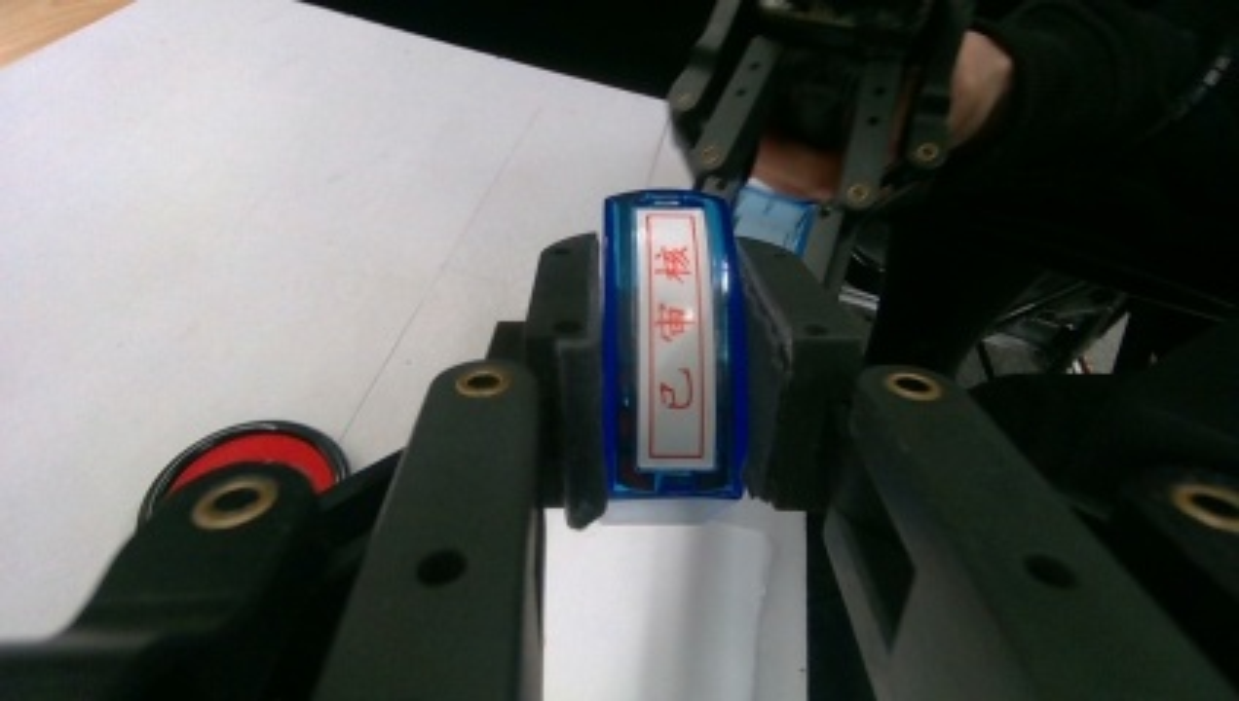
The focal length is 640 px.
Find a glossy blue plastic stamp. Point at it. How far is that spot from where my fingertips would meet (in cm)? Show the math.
Where the fingertips would meet: pixel (647, 323), depth ≈ 10.8 cm
Glossy blue plastic stamp: pixel (673, 299), depth ≈ 10.3 cm
Ahead = object depth − fingertip depth = 10.3 − 10.8 = -0.5 cm
Right of the fingertips ≈ 0.4 cm
Down from the fingertips ≈ -0.4 cm
Straight-line distance = √(ahead² + right² + down²) = √((-0.5)² + 0.4² + (-0.4)²) = 0.8 cm
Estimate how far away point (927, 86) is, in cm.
17.8
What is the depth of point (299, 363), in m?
0.280
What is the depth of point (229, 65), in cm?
42.3
